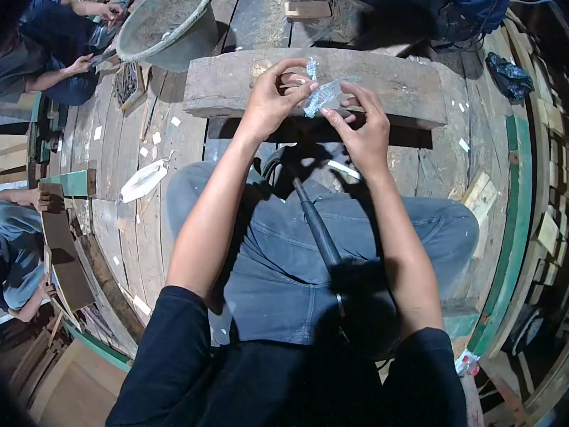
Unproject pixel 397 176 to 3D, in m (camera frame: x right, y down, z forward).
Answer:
(0.292, -0.095, 0.503)

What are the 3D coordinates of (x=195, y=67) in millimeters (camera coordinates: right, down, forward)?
(-198, -315, 367)

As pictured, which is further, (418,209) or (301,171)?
(301,171)

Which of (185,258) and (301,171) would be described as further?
(301,171)

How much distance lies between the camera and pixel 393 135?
1.553 ft

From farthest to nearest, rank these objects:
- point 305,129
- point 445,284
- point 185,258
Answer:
point 305,129 → point 445,284 → point 185,258

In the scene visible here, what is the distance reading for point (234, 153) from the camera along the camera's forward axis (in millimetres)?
268

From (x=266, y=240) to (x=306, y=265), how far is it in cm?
10.3

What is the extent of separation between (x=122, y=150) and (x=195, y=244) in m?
0.587

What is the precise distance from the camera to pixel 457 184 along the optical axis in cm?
48.7

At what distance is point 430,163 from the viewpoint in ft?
1.593

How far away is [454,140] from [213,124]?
0.691 m

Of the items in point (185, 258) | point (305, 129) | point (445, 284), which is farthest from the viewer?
point (305, 129)

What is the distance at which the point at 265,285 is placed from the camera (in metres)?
0.345

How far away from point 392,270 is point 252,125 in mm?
291

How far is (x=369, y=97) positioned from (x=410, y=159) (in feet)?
1.016

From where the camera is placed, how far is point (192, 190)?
12.30 inches

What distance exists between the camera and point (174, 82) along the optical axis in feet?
1.680

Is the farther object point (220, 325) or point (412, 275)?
point (220, 325)

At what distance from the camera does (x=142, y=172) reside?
55.9 centimetres

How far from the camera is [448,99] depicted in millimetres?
447

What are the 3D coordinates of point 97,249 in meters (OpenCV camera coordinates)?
(-0.781, 0.151, 0.648)

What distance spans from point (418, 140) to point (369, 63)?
25.5 centimetres
